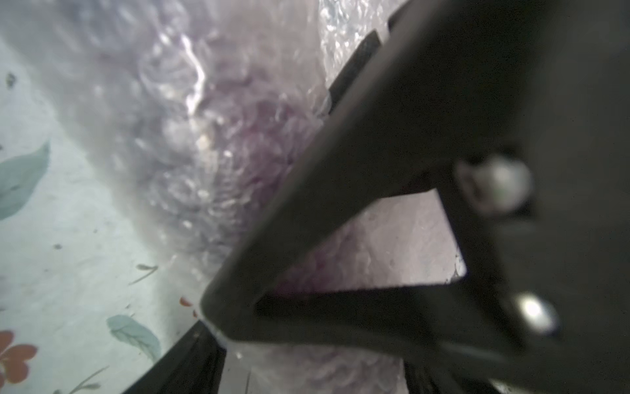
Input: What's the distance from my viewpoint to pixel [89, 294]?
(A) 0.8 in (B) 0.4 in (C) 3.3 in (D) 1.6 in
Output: C
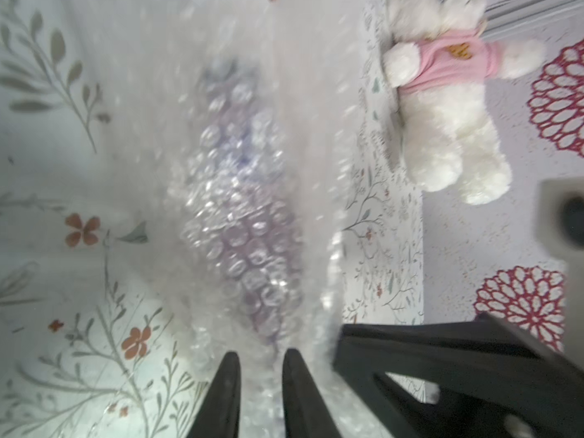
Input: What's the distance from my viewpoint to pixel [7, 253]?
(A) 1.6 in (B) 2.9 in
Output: B
